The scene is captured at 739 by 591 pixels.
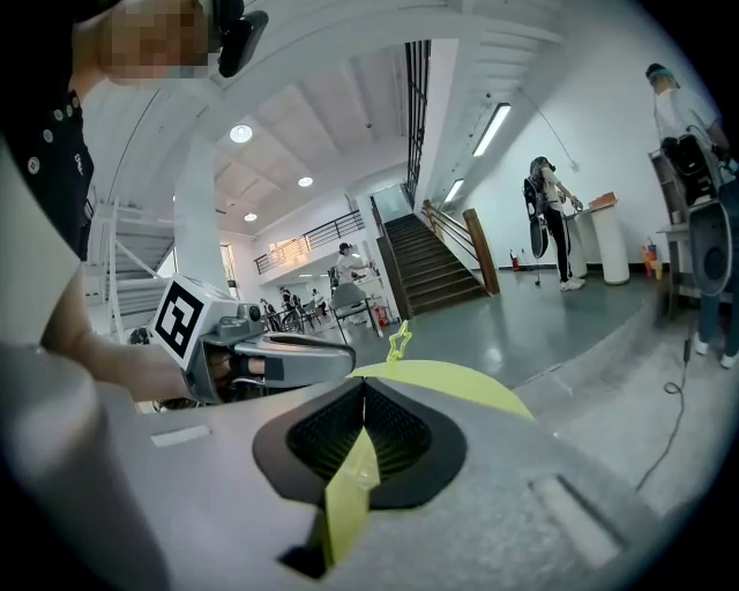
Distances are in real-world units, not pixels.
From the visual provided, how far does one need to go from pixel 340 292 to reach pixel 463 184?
435.0 centimetres

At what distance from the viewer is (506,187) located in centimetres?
244.3

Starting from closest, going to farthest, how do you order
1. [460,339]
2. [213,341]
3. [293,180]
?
[213,341], [460,339], [293,180]

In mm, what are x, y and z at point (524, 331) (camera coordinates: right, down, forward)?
(1174, 307, 1039)

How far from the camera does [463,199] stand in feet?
13.71

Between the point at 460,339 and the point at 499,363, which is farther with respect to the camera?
the point at 460,339

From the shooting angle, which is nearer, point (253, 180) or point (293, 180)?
point (253, 180)

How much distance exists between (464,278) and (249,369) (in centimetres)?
311.4

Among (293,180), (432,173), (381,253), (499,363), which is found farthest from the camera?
(293,180)

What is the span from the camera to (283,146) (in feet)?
14.37

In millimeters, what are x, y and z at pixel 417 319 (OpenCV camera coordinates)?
(704, 405, 2454)

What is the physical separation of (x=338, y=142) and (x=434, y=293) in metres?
6.23

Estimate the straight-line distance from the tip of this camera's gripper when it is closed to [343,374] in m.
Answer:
0.04

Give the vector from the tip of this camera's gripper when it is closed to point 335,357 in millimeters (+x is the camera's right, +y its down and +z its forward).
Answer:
(-22, 4, 38)

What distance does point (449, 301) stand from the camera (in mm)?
2565

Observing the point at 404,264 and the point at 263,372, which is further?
the point at 404,264

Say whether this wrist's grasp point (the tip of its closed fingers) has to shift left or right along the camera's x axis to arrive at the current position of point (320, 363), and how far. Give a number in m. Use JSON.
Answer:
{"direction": "left", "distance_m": 0.034}

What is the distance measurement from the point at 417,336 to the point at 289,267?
20.139 feet

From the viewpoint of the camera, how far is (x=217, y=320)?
123 millimetres

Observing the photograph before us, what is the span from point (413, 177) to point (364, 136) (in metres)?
2.78

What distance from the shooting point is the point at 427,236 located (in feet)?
14.17

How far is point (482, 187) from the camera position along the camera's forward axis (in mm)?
3169

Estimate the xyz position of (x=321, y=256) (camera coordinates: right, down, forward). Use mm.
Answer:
(-1783, -1303, 6432)

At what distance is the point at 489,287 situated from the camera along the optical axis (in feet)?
7.25

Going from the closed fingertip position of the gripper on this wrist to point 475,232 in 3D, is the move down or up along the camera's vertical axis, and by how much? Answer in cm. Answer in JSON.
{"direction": "up", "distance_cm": 88.1}

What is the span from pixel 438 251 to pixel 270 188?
6.90 m

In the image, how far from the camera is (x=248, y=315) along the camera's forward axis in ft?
0.53
